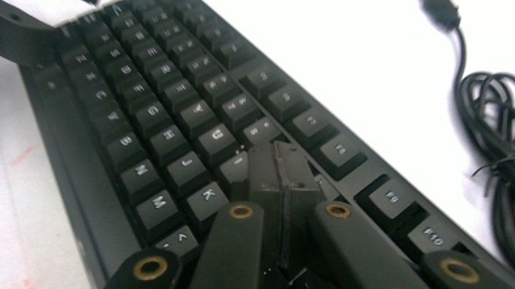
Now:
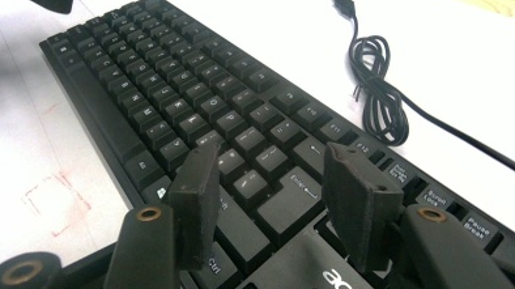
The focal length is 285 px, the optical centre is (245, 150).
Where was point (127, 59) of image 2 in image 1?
[131, 91]
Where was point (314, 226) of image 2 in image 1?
out of view
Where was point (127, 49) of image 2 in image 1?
[132, 71]
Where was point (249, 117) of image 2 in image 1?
hidden
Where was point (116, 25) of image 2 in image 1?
[119, 27]
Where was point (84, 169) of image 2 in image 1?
[62, 279]
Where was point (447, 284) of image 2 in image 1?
on the gripper
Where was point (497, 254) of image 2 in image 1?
out of view
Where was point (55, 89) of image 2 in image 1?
[31, 122]
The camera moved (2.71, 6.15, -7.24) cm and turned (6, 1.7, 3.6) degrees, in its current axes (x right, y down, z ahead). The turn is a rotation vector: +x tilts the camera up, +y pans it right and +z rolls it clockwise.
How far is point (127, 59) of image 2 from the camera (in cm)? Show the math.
Same point in image 1: (131, 91)
Lens distortion: small
Without the rotation = (131, 91) rotated by (-6, -1.7, -3.6) degrees = (120, 128)
Parallax in y = 128 - 59 = 69 px
Pixels from centre = 128 - 150 = -22 px
Depth = (focal length * move down - pixels from centre * move ahead) / parallax = (285 * 6.15 - (-22) * (-7.24)) / 69 = (1752.75 - 159.28) / 69 = 1593.47 / 69 = 23.1 cm
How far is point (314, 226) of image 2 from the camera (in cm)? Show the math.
Same point in image 1: out of view, so can't triangulate
Estimated depth ≈ 13.4 cm
